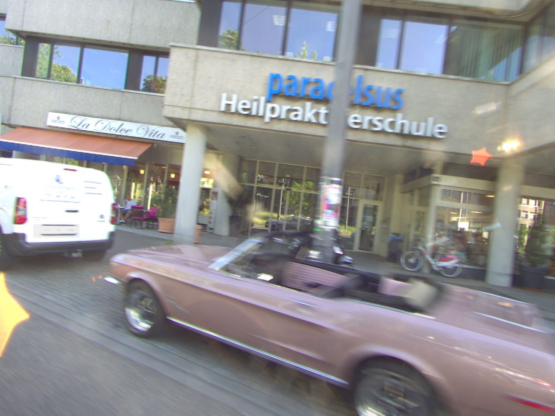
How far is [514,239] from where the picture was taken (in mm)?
9494

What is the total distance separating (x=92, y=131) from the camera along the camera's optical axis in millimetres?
15019

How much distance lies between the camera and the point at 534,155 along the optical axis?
8343 millimetres

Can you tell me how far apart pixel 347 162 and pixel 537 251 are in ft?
21.7

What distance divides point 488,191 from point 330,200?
654cm

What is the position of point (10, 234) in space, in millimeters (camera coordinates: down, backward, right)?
(402, -5574, -4145)

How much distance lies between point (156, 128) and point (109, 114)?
7.14 ft

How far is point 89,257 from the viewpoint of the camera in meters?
7.11

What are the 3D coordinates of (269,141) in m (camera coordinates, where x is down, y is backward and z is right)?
(-2.09, -11.23, -0.26)

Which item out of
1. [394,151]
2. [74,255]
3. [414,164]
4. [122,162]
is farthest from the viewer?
[122,162]

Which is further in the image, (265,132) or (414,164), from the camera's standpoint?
(414,164)

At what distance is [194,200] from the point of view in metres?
10.4

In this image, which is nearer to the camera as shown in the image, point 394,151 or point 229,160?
point 394,151

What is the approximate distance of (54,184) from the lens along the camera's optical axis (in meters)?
6.03

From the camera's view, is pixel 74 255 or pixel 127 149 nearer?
pixel 74 255

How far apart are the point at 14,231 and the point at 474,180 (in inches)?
444

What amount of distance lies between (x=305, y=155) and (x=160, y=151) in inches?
285

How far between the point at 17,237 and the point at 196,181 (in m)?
5.28

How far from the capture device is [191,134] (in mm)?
10340

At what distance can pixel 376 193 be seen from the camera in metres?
16.4

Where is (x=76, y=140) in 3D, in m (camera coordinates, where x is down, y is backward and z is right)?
(-2.71, -14.90, -8.36)

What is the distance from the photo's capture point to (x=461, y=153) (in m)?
9.16

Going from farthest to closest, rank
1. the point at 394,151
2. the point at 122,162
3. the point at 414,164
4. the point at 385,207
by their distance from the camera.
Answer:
the point at 385,207 → the point at 122,162 → the point at 414,164 → the point at 394,151
